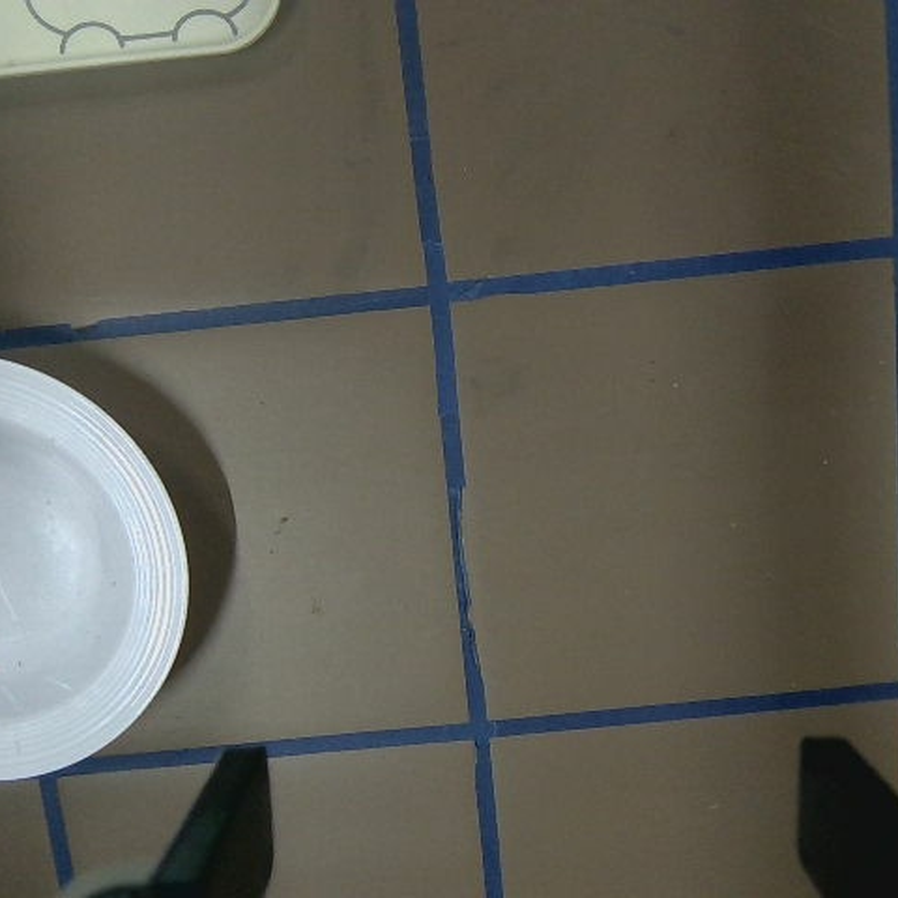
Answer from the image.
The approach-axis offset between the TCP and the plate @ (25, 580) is 0.302 m.
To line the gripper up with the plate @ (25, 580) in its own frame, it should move 0.249 m to the left and 0.041 m down.
